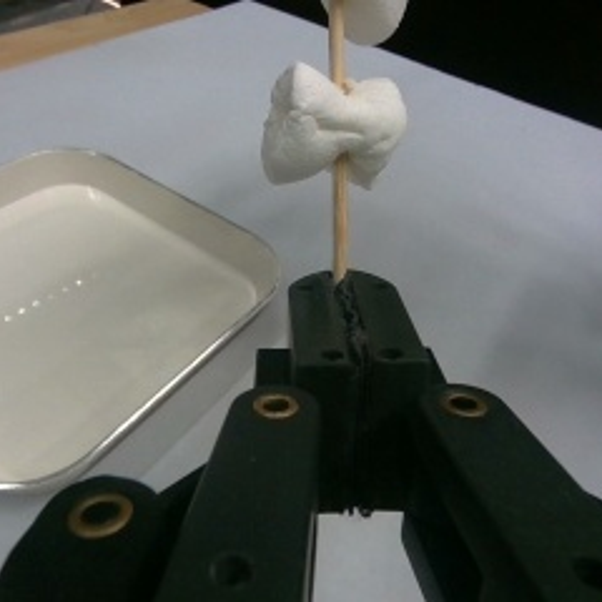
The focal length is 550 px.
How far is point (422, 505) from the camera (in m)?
0.073
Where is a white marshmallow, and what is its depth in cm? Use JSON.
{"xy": [324, 124], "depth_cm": 10.7}
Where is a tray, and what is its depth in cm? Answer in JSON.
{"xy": [13, 307], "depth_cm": 22.2}
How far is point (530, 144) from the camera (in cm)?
40.9
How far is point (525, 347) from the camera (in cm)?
25.2
